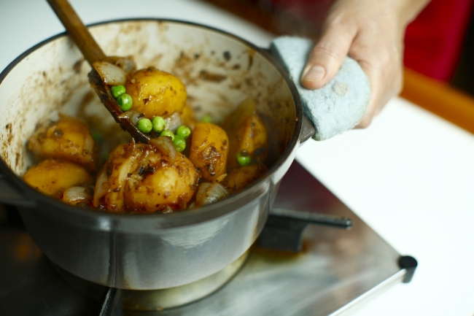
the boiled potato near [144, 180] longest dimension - 7.1 cm
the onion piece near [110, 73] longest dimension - 2.9 cm
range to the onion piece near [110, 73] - 48.7 cm
